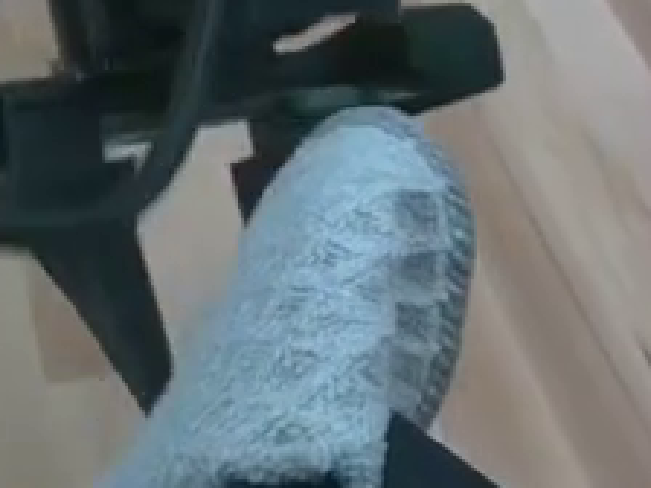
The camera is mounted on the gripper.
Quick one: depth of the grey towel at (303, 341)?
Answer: About 9.6 cm.
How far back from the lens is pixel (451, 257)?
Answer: About 11.3 cm.
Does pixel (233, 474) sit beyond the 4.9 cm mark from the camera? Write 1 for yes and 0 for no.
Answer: 1
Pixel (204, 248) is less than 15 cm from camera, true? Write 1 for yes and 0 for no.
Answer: 0
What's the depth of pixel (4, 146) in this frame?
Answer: About 20.8 cm.
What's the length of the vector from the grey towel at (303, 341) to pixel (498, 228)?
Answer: About 31.8 cm.
